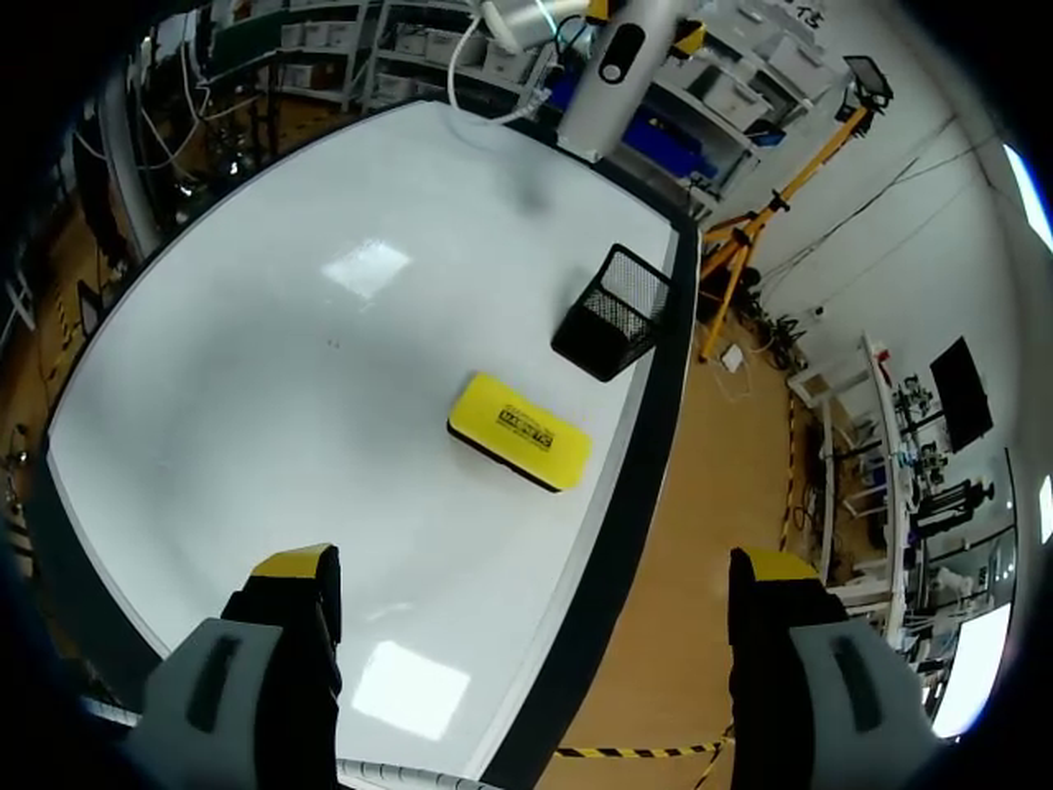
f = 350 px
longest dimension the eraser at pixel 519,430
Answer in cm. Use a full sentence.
Based on the photo, the length of the eraser at pixel 519,430 is estimated at 11.3 centimeters.
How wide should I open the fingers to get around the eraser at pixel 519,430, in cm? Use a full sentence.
A grasp on the eraser at pixel 519,430 requires a jaw opening of about 5.1 centimeters.
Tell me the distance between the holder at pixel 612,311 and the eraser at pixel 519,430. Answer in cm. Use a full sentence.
The distance separating the holder at pixel 612,311 and the eraser at pixel 519,430 is roughly 12.0 centimeters.
